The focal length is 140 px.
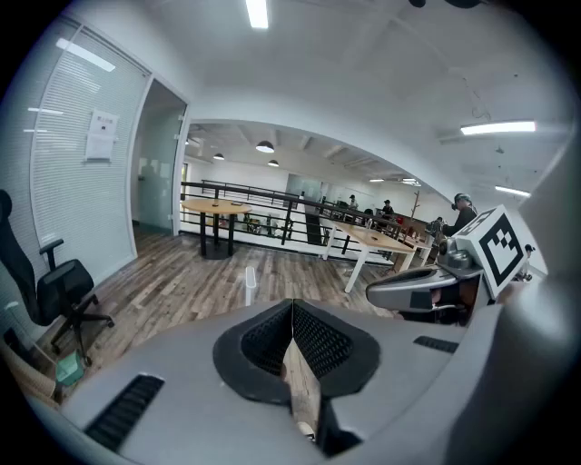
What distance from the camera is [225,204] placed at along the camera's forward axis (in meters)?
1.838

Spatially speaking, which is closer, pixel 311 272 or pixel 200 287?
pixel 200 287

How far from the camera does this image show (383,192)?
237.92 inches

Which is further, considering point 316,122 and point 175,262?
point 316,122

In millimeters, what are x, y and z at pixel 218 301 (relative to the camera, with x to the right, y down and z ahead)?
(-704, 676, 1153)

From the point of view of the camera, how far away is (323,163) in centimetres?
573.3

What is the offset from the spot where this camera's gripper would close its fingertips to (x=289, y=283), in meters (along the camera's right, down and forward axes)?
(-0.034, 0.598, 1.552)

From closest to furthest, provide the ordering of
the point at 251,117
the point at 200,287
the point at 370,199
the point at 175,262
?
1. the point at 200,287
2. the point at 175,262
3. the point at 251,117
4. the point at 370,199

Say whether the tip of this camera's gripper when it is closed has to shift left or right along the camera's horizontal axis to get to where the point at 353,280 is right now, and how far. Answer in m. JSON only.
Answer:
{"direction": "right", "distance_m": 0.795}

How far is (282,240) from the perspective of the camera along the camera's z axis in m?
2.561

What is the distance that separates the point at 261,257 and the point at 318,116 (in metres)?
2.547

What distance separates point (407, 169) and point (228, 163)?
22.033 feet

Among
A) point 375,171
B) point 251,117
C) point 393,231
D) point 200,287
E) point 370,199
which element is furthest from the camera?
point 370,199

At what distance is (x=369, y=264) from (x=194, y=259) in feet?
10.460

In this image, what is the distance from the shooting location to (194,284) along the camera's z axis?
1255 millimetres

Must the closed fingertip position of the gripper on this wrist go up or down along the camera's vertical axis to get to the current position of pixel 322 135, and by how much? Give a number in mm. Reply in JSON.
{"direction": "up", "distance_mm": 1694}

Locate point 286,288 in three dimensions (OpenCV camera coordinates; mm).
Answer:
(-57, 677, 1578)

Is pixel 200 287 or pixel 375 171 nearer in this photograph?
pixel 200 287

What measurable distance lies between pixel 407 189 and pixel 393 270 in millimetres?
5444

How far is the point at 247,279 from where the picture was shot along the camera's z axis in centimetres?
41.9

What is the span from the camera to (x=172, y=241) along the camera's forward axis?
190.8cm

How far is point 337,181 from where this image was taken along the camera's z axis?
19.383 ft

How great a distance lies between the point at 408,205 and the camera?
5.139m

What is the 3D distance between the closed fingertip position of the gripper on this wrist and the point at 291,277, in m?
1.783

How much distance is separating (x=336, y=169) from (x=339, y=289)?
5.653 metres

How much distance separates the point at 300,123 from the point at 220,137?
17.488 ft

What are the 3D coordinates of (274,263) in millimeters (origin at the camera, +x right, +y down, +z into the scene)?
(-252, 483, 2046)
